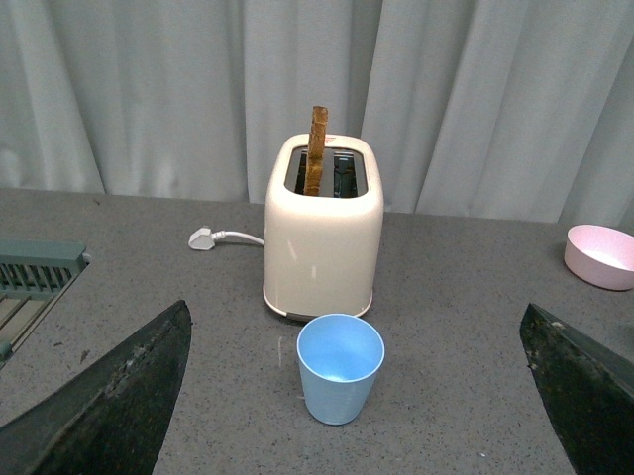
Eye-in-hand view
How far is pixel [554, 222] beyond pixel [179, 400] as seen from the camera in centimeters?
34.1
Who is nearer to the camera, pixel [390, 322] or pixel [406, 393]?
pixel [406, 393]
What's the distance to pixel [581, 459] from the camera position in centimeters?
7.9
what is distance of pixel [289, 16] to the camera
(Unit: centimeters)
55.3
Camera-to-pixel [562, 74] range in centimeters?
57.6
